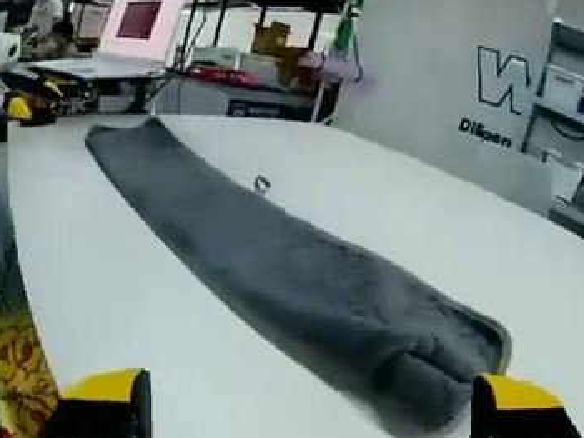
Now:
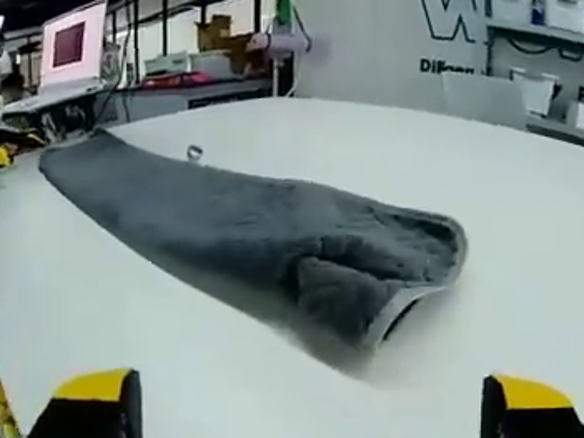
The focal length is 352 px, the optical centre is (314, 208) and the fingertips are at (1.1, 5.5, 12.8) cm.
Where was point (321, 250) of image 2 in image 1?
[414, 349]
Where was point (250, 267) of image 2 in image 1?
[345, 348]
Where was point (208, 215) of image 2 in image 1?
[285, 269]
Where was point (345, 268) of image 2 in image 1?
[433, 369]
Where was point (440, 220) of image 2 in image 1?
[492, 325]
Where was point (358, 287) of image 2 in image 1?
[444, 389]
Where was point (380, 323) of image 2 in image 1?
[454, 421]
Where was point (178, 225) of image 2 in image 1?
[257, 274]
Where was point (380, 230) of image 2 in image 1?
[443, 324]
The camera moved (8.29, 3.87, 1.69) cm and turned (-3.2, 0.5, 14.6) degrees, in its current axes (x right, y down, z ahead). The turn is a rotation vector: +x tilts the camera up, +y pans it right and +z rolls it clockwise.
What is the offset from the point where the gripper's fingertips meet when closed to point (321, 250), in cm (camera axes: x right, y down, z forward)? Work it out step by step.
Same point in image 1: (414, 349)
Lens distortion: too large to triangulate
Depth ≈ 20.6 cm
Right of the camera = (x - centre x) * depth / focal length = (321 - 314) * 20.6 / 352 = 0.4 cm
Down from the camera = (y - centre y) * depth / focal length = (250 - 208) * 20.6 / 352 = 2.5 cm
From the fingertips = (right, down, depth) - fingertips = (0.4, 2.5, 20.6) - (1.1, 5.5, 12.8) = (-0.7, -3.0, 7.8) cm
If I closed now, would that point be between the fingertips? no
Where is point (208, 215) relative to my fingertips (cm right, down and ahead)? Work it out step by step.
Same point in image 1: (285, 269)
Lens distortion: small
Corrected for the turn = (285, 269) rotated by (3.2, -0.5, -14.6) degrees = (296, 255)
Disparity in x = 296 - 208 = 88 px
Pixels from centre = 296 - 314 = -18 px
Depth = (focal length * move right - pixels from centre * move ahead) / disparity = (352 * 8.29 - (-18) * 1.69) / 88 = (2918.08 - (-30.42)) / 88 = 2948.5 / 88 = 33.5 cm
Right of the camera ≈ -10.3 cm
Down from the camera ≈ 0.7 cm
From the fingertips = (right, down, depth) - fingertips = (-10.3, 0.7, 33.5) - (1.1, 5.5, 12.8) = (-11.4, -4.8, 20.7) cm
If I closed now, would that point be between the fingertips? no
